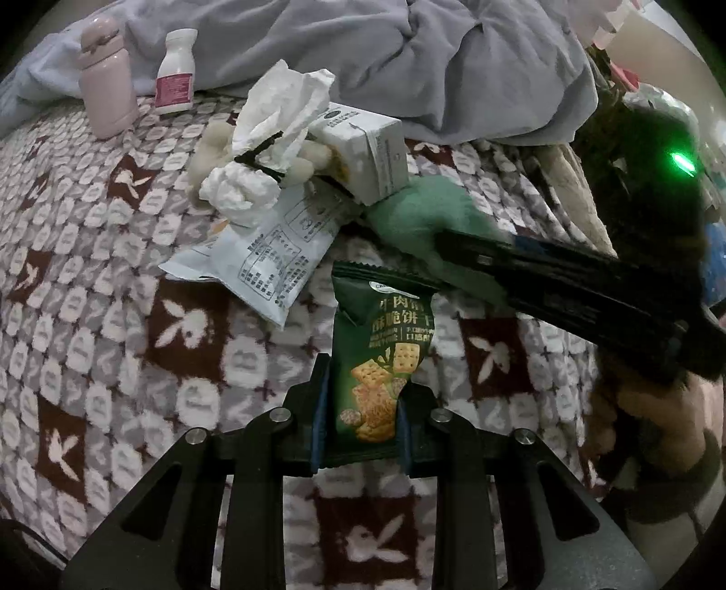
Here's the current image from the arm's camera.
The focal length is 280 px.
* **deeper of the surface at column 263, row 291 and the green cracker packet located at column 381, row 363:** the surface at column 263, row 291
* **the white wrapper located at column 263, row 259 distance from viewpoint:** 136 mm
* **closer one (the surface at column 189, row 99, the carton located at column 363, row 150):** the carton located at column 363, row 150
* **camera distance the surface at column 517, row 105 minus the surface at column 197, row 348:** 74 mm
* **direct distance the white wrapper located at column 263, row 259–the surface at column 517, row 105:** 292 mm
